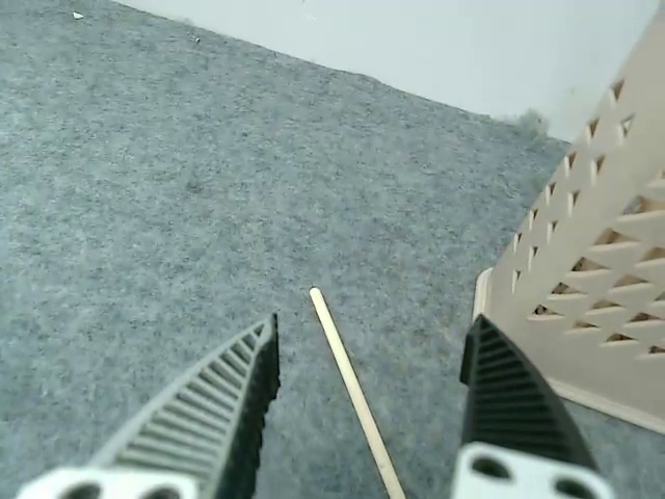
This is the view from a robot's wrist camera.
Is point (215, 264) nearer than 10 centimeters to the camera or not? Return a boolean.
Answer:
false
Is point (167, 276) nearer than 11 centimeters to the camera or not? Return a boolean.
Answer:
false
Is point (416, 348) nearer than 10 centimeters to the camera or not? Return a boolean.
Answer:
false
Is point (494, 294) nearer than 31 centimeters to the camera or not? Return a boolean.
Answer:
true
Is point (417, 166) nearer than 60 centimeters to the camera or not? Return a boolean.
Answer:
true
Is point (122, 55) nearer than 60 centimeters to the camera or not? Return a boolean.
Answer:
true
